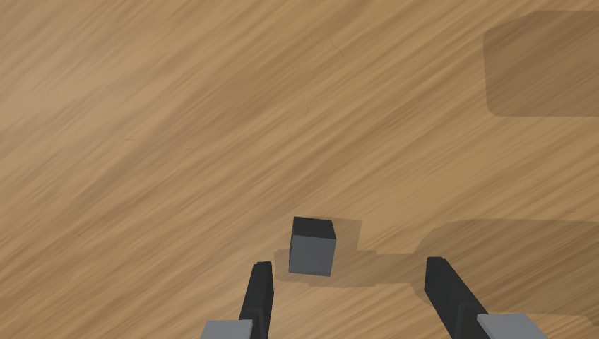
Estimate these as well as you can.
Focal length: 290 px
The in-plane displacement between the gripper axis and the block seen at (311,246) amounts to 0.02 m left and 0.02 m up.
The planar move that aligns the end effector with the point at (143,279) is 0.11 m left and 0.01 m down.
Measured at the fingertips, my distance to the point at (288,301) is 0.04 m.
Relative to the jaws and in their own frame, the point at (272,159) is 0.04 m left, 0.06 m up and 0.01 m forward.
